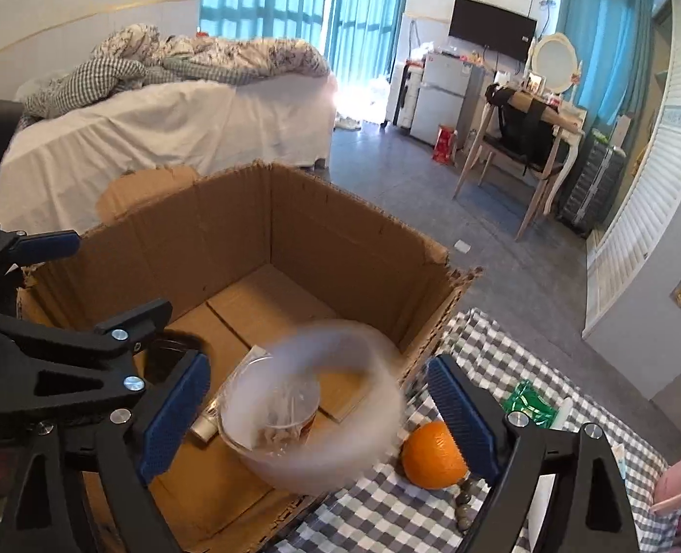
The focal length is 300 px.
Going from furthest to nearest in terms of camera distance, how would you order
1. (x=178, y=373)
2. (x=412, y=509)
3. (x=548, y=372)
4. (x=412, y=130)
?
(x=412, y=130) → (x=548, y=372) → (x=412, y=509) → (x=178, y=373)

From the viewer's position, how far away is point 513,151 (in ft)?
4.166

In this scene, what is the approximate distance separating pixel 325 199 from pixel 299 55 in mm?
1105

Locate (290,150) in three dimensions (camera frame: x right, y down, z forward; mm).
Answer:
(-239, -623, 1385)

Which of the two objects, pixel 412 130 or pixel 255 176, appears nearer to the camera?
pixel 255 176

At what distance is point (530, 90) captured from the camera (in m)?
1.685

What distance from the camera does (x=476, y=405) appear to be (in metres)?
0.077

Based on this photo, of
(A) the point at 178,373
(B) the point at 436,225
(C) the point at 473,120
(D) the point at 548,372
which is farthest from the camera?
(C) the point at 473,120

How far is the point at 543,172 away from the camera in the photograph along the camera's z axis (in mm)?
1188

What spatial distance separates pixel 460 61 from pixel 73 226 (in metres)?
2.603

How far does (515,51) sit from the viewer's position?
1616 mm

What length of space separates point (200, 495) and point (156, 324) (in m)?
0.171

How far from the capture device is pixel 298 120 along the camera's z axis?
51.37 inches

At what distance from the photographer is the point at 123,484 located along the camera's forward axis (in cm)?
4.0

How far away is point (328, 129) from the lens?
1498 mm

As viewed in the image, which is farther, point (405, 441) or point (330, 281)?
point (330, 281)

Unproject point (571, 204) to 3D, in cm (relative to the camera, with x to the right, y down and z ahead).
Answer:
(170.6, -51.2, 170.0)

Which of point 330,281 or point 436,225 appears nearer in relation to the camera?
point 330,281

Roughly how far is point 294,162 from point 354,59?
230.1cm

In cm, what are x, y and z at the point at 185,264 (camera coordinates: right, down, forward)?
(-16.2, -1.2, 28.8)

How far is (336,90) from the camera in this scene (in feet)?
4.412

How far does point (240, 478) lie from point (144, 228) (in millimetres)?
237

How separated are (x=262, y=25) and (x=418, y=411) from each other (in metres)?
3.340
